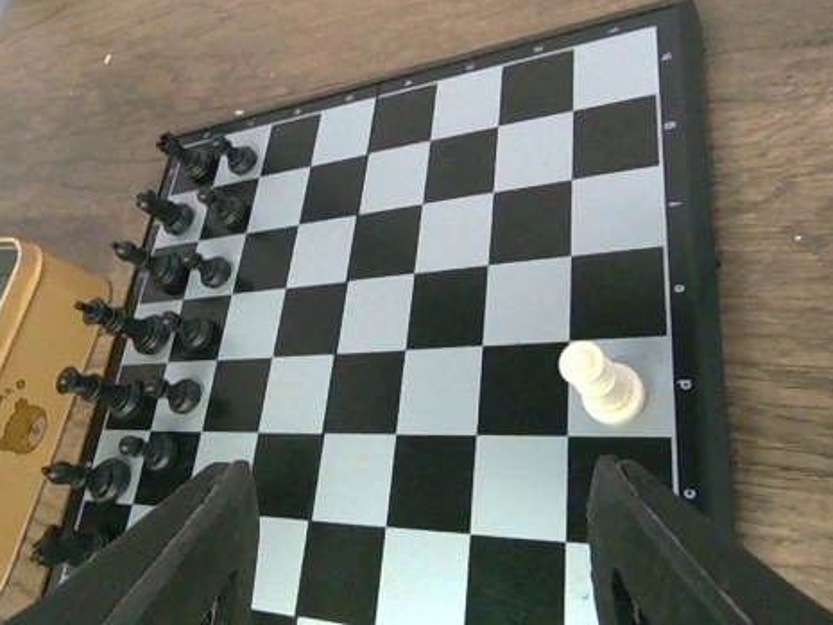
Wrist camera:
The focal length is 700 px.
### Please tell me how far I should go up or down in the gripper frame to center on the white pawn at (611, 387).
Move the gripper 0.051 metres down.

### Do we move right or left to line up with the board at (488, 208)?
It's right for the board.

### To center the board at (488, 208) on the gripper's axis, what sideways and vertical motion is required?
Shift 0.026 metres right and 0.029 metres down.

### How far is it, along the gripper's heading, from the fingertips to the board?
The board is 0.185 metres ahead.

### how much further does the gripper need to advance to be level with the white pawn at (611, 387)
That'd be 0.097 metres.

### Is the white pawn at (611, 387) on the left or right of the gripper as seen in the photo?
Right, judging by the image.

